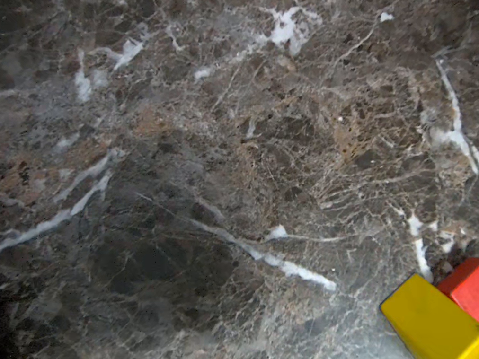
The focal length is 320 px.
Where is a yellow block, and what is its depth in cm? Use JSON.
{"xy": [443, 336], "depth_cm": 15.3}
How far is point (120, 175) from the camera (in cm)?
16.6
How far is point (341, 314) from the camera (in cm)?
17.1
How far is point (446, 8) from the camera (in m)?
0.203
